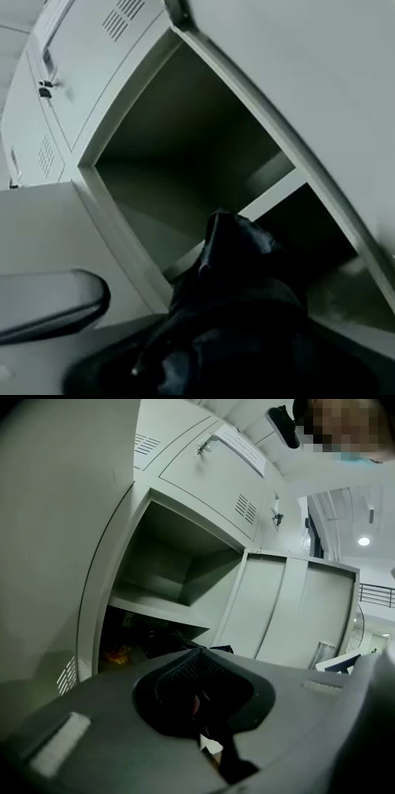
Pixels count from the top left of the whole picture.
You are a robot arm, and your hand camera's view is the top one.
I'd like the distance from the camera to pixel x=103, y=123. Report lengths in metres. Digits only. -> 0.282
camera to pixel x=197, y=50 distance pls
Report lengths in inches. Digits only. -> 7.5
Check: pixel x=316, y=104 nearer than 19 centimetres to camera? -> Yes.
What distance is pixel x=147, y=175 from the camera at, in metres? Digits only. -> 0.481
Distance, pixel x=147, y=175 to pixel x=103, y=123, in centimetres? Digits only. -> 20.7
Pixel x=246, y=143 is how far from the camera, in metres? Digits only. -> 0.578
